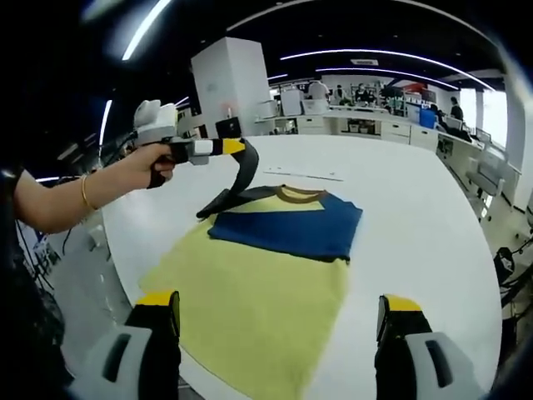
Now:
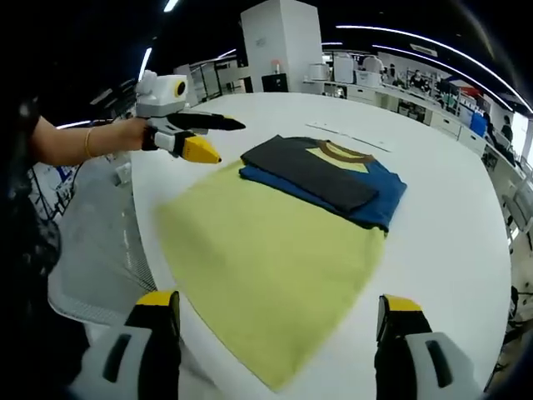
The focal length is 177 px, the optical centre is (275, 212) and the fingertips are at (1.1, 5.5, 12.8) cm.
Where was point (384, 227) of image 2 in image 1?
[345, 256]
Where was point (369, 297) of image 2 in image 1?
[347, 320]
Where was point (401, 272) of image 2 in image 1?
[371, 290]
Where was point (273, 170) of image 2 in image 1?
[237, 226]
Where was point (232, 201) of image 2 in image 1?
[207, 262]
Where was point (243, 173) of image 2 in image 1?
[212, 234]
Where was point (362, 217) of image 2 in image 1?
[324, 253]
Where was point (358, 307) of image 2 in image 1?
[337, 331]
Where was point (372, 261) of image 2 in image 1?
[341, 289]
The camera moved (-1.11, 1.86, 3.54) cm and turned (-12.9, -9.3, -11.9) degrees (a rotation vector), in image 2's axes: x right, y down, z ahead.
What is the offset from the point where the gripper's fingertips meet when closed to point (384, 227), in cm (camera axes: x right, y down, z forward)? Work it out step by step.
In image 1: (345, 256)
Lens distortion: too large to triangulate
Depth by eye ≈ 21.7 cm
Right of the camera ≈ 15.5 cm
Down from the camera ≈ 2.0 cm
From the fingertips = (right, down, depth) − fingertips = (15.5, 2.0, 21.7) − (1.1, 5.5, 12.8) = (14.4, -3.5, 8.9) cm
Is that point where the fingertips would close? no
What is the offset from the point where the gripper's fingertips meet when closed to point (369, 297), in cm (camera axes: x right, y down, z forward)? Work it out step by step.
In image 1: (347, 320)
Lens distortion: too large to triangulate
Depth by eye ≈ 16.3 cm
Right of the camera ≈ 10.6 cm
Down from the camera ≈ 9.6 cm
From the fingertips = (right, down, depth) − fingertips = (10.6, 9.6, 16.3) − (1.1, 5.5, 12.8) = (9.5, 4.1, 3.5) cm
Is that point where the fingertips would close? no
